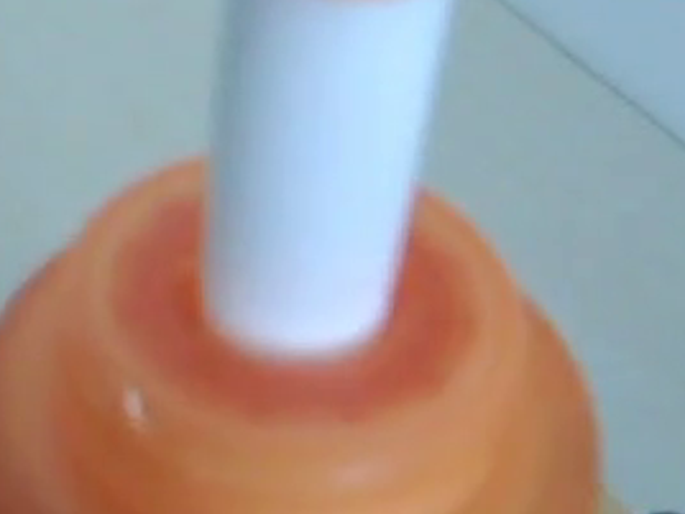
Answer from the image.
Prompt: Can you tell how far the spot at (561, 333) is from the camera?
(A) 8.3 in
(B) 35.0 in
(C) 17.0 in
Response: (C) 17.0 in

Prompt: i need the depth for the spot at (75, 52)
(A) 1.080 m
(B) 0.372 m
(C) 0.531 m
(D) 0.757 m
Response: (C) 0.531 m

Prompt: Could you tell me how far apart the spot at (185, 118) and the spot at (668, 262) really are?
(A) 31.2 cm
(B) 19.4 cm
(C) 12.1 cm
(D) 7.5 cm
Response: (B) 19.4 cm

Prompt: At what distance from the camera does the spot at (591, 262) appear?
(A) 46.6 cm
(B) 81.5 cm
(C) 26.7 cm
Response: (A) 46.6 cm

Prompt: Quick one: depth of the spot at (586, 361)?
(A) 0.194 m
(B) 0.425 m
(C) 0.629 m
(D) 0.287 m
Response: (B) 0.425 m

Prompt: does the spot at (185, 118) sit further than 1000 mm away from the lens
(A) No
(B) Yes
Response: (A) No

